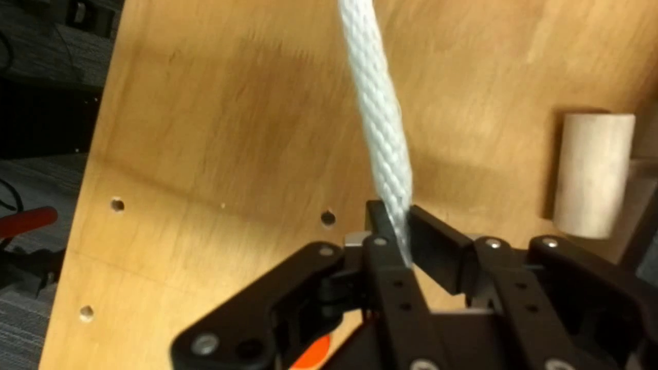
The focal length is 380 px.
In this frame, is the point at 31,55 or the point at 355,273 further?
the point at 31,55

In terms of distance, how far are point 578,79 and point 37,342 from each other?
4.902 feet

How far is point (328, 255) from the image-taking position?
4.63 inches

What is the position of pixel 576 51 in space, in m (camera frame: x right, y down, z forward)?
(0.135, -0.075, 0.208)

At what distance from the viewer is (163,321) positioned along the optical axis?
0.834 feet

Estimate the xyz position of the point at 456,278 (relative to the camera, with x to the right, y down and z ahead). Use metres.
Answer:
(0.036, 0.026, 0.108)

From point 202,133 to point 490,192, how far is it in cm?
17.6

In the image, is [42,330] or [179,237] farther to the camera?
[42,330]

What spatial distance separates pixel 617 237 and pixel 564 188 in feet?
0.117

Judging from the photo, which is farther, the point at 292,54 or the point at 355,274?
the point at 292,54

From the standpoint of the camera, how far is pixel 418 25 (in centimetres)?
21.0

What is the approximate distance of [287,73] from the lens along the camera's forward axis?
0.218 meters

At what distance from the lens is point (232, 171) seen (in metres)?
0.231

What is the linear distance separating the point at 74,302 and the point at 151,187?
10.2cm

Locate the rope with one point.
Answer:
(380, 117)

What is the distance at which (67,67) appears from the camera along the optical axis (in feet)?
3.261

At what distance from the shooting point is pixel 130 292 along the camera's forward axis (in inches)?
9.90

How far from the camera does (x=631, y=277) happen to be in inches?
4.27
